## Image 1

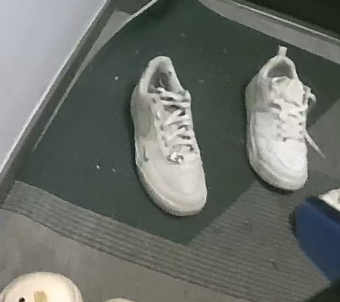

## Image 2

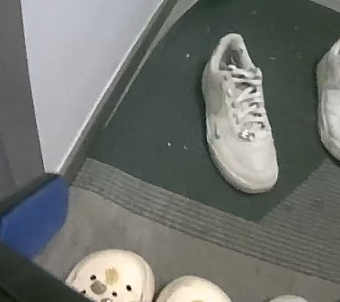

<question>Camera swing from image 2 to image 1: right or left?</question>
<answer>Right</answer>
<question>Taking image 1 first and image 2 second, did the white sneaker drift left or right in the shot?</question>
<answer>Right</answer>
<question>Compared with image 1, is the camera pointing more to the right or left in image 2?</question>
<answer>Left</answer>
